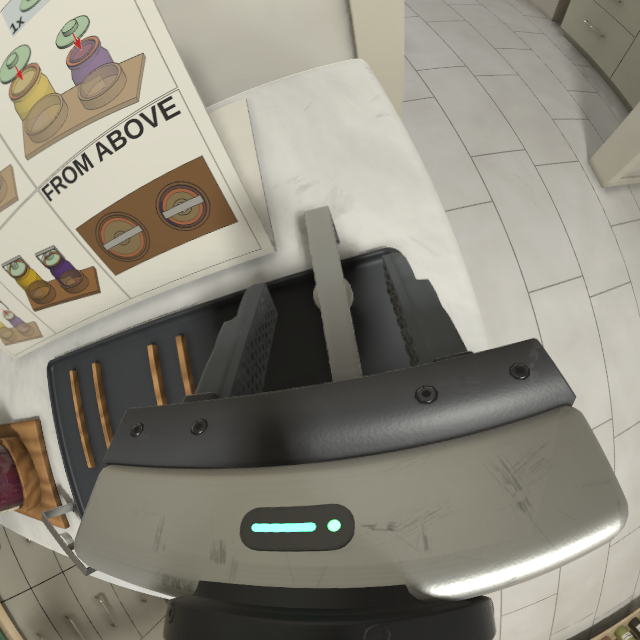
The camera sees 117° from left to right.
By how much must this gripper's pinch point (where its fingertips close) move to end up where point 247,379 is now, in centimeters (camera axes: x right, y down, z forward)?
(-2.9, 3.8, -4.5)

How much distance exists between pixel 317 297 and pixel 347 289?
17 millimetres

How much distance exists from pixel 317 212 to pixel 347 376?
0.098 meters

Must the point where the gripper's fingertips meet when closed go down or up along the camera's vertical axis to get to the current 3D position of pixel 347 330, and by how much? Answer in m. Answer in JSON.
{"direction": "down", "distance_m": 0.022}

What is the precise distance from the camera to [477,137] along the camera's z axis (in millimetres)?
1073

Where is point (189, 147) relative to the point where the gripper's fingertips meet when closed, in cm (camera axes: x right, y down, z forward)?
(-8.4, -8.9, 0.9)

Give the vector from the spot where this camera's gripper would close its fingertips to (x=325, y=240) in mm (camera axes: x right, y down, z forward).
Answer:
(0, -30, 27)

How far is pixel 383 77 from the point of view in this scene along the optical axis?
0.407m

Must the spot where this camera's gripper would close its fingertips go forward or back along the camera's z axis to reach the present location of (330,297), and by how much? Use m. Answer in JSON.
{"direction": "forward", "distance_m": 0.021}

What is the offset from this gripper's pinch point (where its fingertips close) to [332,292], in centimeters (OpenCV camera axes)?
(0.3, 0.2, 2.1)

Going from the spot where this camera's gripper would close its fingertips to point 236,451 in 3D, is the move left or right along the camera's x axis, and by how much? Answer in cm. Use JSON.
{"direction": "left", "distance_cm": 2.0}

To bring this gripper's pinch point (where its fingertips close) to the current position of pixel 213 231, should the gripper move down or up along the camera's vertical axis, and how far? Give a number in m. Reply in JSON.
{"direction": "up", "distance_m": 0.047}

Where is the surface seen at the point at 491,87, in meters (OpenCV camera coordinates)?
(0.853, -1.156, 1.088)

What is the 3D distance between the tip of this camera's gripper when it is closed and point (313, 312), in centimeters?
7.4

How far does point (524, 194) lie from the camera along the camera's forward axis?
1.010 meters

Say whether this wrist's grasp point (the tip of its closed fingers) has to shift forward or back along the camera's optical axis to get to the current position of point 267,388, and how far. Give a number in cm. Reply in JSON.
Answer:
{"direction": "forward", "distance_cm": 7.2}

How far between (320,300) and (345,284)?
0.017 m

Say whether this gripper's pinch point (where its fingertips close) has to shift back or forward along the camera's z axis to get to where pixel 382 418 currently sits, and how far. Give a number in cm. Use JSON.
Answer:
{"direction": "back", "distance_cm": 9.5}

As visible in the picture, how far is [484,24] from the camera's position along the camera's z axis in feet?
3.754

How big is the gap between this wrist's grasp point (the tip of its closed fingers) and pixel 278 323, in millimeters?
86
